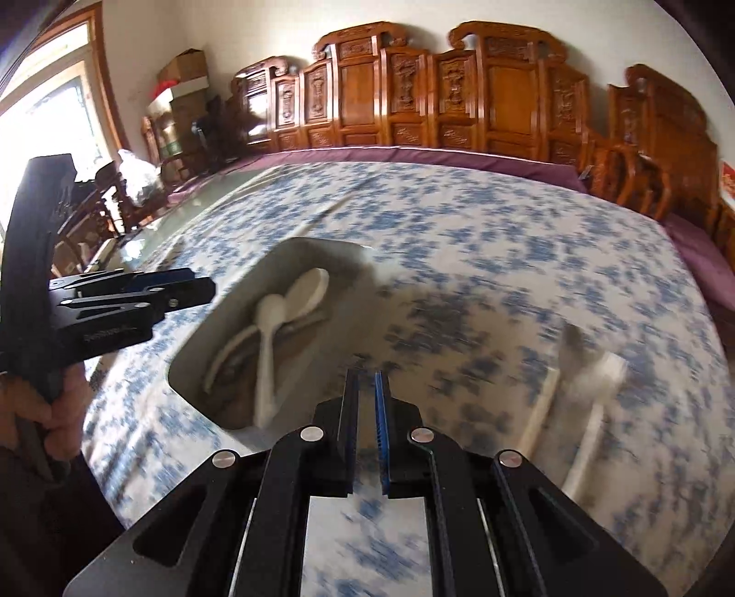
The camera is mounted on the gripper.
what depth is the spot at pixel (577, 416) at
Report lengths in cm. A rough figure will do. Close to 17 centimetres.
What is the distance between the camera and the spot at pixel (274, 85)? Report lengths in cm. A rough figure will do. Its depth is about 120 centimetres.
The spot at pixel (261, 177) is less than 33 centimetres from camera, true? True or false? false
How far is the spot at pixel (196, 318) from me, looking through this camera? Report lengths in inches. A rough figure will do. 13 inches or so.
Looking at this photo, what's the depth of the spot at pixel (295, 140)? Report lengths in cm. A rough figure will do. 135 centimetres, roughly.
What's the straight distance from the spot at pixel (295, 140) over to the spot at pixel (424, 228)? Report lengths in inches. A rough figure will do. Straight line: 54 inches.
